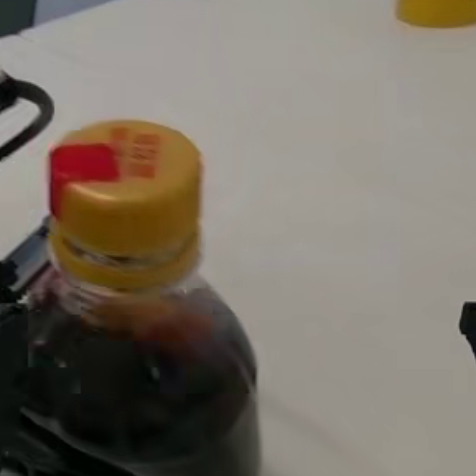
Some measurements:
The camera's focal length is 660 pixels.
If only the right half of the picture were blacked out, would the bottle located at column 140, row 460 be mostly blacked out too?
no

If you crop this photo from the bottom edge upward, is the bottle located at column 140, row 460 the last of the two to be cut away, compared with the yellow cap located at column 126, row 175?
no

